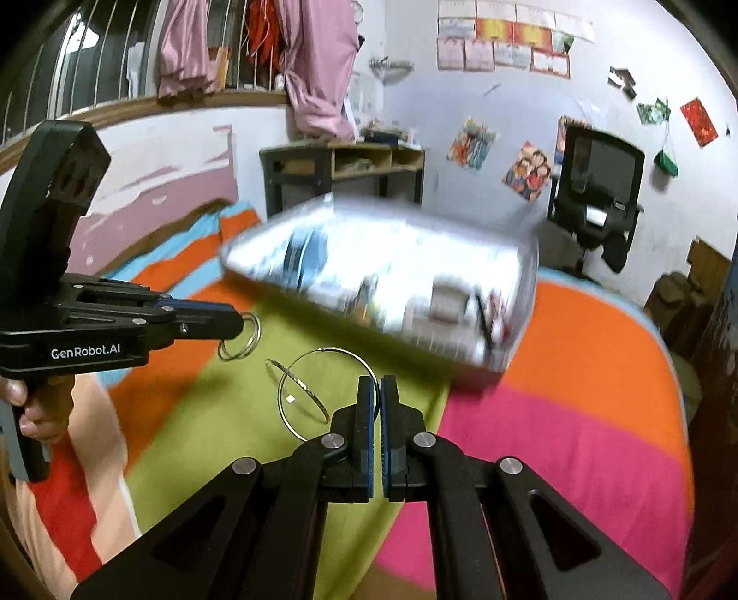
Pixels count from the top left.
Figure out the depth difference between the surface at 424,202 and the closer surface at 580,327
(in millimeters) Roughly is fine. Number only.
1796
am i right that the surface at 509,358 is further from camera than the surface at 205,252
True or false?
False
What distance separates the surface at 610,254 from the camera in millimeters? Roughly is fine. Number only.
1032
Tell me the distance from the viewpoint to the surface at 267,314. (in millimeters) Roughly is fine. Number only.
273
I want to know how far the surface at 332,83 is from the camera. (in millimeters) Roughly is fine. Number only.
1113
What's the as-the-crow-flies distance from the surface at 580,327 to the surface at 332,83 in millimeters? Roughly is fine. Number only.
1544
